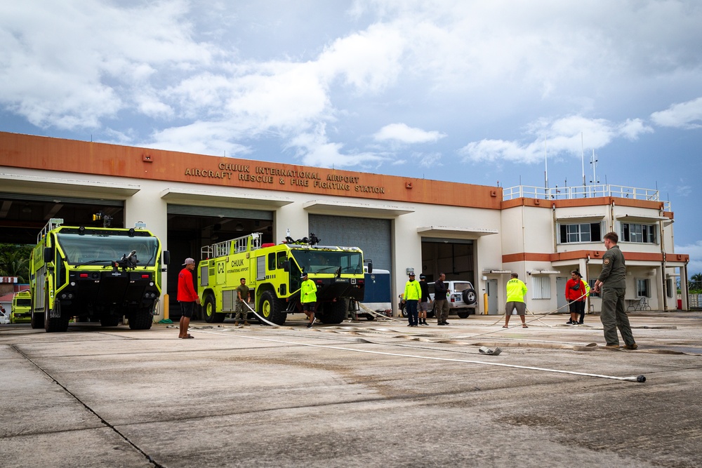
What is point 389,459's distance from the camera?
3.33 metres

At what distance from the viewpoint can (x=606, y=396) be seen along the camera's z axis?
16.7ft

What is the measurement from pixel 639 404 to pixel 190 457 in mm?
3215

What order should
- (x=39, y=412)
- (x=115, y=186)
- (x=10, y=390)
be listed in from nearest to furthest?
(x=39, y=412) → (x=10, y=390) → (x=115, y=186)

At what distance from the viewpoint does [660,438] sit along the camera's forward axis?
3.72 metres

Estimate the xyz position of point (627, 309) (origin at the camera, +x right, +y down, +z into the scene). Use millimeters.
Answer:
(16326, 4439, 38906)

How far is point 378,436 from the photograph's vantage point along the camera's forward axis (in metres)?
3.82

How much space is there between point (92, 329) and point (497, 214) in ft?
84.3

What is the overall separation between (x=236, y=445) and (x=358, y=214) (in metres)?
29.2

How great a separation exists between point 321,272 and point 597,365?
13940mm

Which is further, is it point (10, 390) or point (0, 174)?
point (0, 174)

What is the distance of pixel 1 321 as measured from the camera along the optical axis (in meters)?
39.1

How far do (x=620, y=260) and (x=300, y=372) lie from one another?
5648mm

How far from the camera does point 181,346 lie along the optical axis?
1084 cm

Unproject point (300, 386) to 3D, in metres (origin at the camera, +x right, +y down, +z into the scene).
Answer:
(-0.45, 1.34, 5.79)

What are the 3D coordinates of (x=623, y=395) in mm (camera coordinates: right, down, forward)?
(2124, 1261, 5141)

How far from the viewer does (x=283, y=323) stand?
69.3 ft

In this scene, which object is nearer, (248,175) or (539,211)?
(248,175)

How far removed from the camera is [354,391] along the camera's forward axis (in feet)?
18.0

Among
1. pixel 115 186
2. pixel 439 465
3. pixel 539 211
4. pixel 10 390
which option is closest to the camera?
pixel 439 465

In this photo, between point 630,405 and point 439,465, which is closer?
point 439,465

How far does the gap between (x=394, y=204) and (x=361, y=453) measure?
30.3 meters

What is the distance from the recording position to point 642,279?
40.2 m
